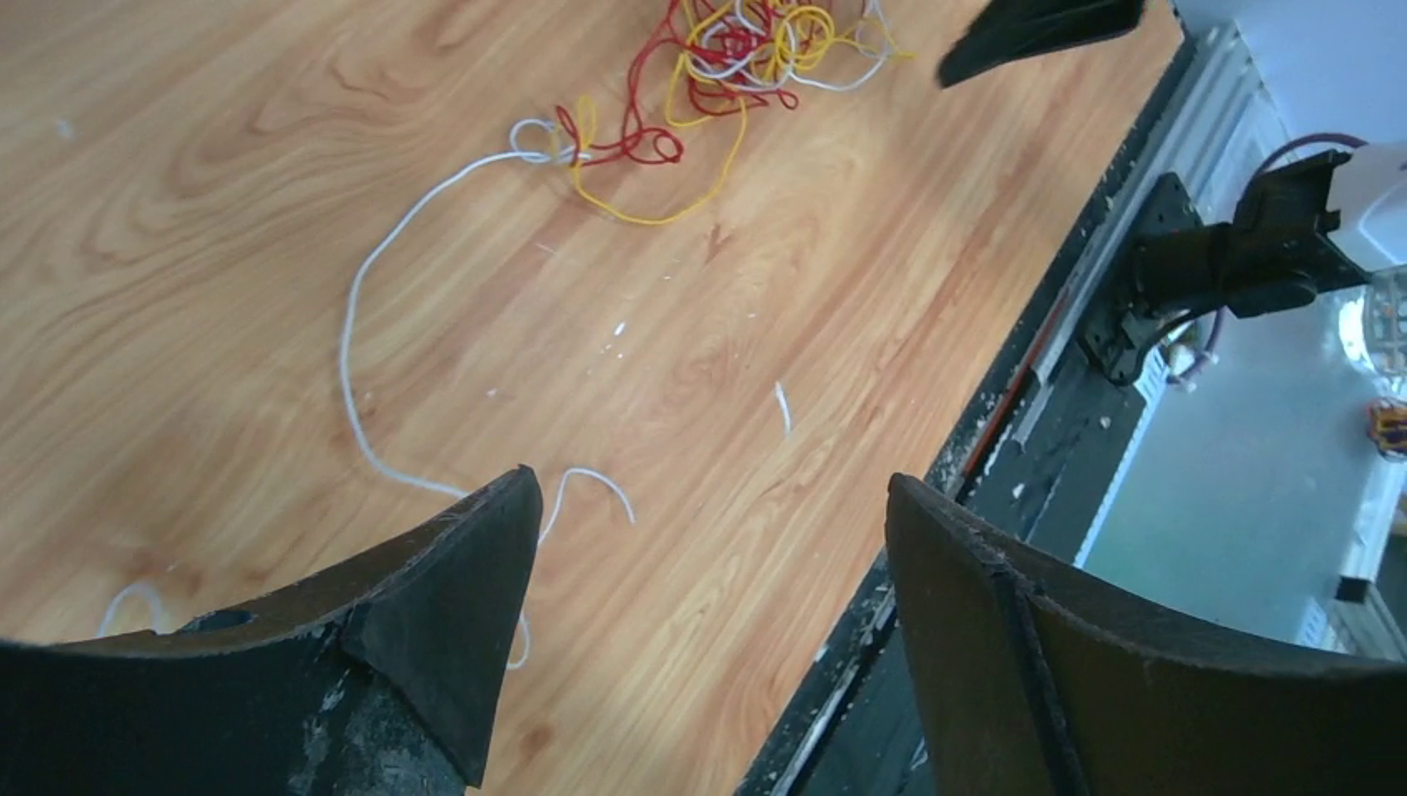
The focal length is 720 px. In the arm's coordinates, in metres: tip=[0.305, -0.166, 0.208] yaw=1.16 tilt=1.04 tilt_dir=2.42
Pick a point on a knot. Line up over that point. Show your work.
Knot: pixel (739, 40)
Going straight down, the gripper lands at: (506, 470)
Gap right in the image ≈ 0.115 m
Gap up in the image ≈ 0.233 m
Image right, in the arm's axes = (cos(yaw), sin(yaw)) = (cos(1.16), sin(1.16)) = (0.399, 0.917)
Image up, in the arm's axes = (-sin(yaw), cos(yaw)) = (-0.917, 0.399)
Move = gap right × image right + gap up × image up = 0.115 × (0.399, 0.917) + 0.233 × (-0.917, 0.399) = (-0.168, 0.198) m
Target = tip + move = (0.305, -0.166) + (-0.168, 0.198) = (0.137, 0.032) m
Length of the move = √((-0.168)² + 0.198²) = 0.260 m
Lined up before moving (within 0.02 m)? 0.260 ≥ 0.02, so no
